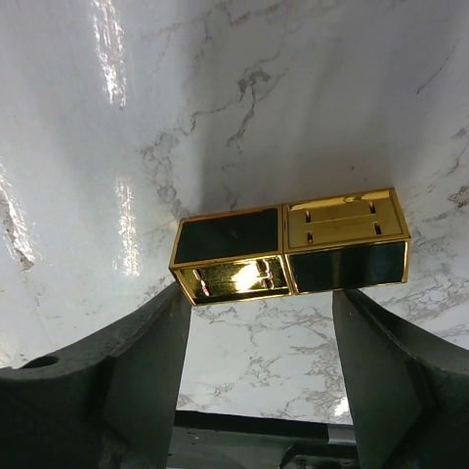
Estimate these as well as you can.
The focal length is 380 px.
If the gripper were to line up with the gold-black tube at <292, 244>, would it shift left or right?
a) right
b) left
a)
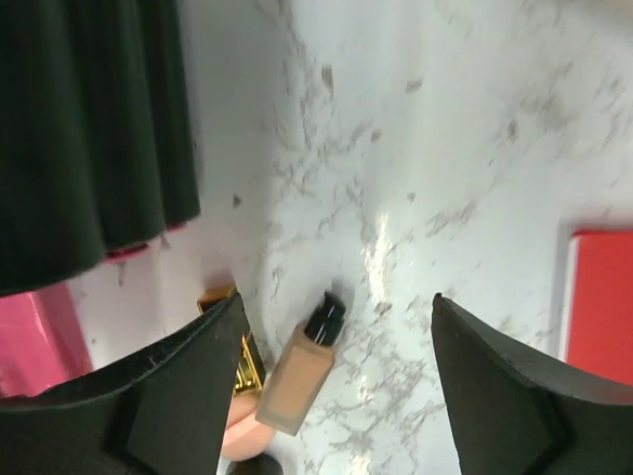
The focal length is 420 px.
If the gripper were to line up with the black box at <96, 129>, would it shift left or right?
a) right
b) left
b)
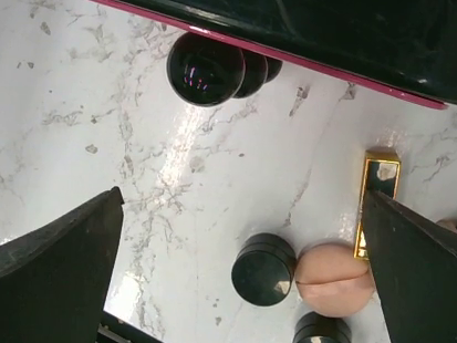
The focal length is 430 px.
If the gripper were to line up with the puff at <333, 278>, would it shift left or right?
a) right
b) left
a)
